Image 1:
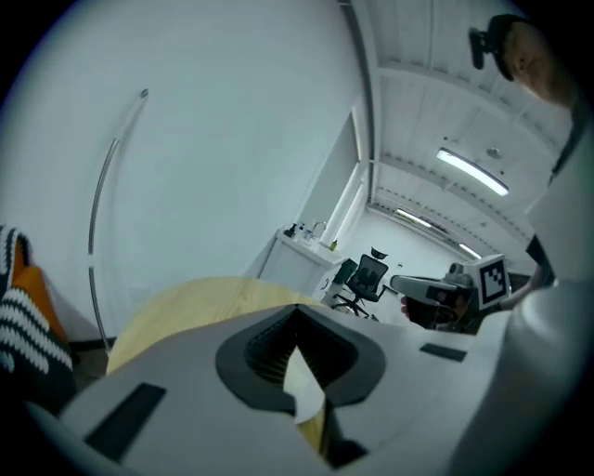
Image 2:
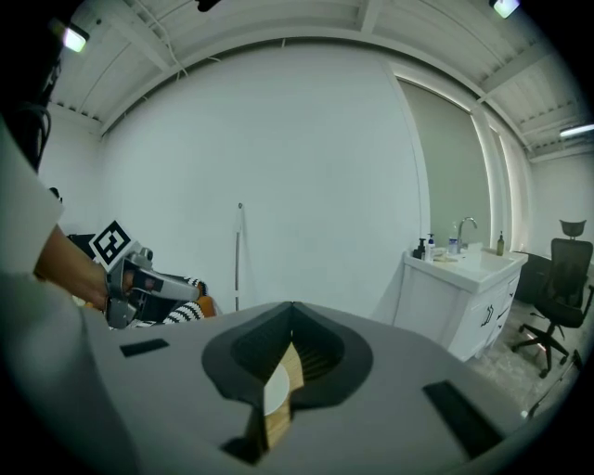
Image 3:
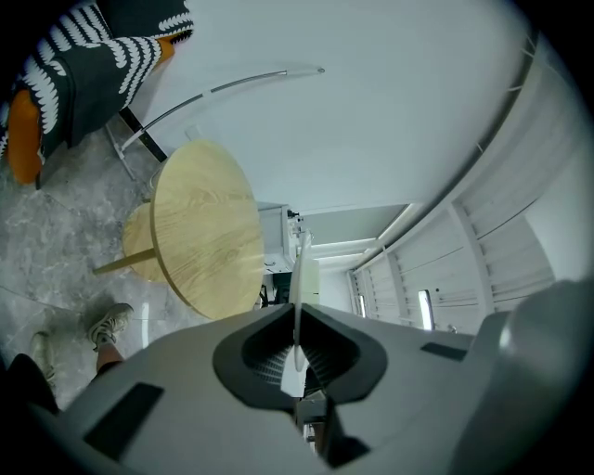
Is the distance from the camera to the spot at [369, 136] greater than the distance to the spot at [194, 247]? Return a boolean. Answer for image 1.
true
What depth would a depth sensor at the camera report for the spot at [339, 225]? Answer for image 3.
6.9 feet
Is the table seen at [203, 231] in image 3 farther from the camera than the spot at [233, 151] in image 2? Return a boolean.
false
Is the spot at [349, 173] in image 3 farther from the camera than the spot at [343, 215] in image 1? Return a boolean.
false
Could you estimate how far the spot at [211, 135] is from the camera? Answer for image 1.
1.4 feet
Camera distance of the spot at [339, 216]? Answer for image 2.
2.5 feet
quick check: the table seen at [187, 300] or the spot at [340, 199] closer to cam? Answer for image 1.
the table seen at [187, 300]
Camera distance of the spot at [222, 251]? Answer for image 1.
2.4 feet
